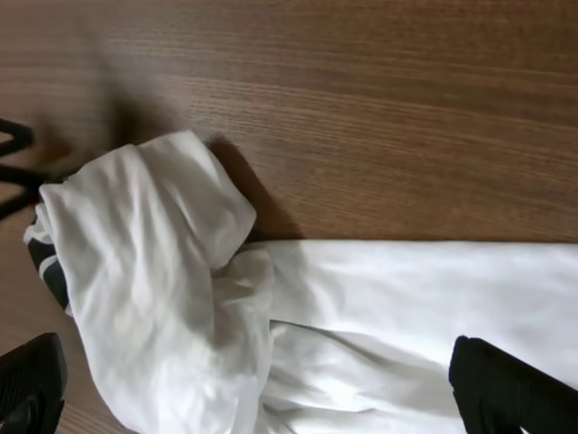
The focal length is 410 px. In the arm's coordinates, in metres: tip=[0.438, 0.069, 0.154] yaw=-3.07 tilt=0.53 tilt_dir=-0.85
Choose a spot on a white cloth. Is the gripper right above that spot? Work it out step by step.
White cloth: at (170, 270)
Spot straight below the gripper: (358, 260)
Error right in the image ≈ -0.092 m
Error up in the image ≈ -0.001 m
Image right, in the arm's axes = (cos(yaw), sin(yaw)) = (cos(-3.07), sin(-3.07)) = (-0.997, -0.072)
Image up, in the arm's axes = (-sin(yaw), cos(yaw)) = (0.072, -0.997)
Move = error right · image right + error up · image up = -0.092 · (-0.997, -0.072) + (-0.001) · (0.072, -0.997) = (0.092, 0.008) m
Goal = tip + move = (0.438, 0.069) + (0.092, 0.008) = (0.530, 0.077) m
Distance to move = √(0.092² + 0.008²) = 0.092 m
Lined up (within 0.02 m)? 0.092 ≥ 0.02, so no
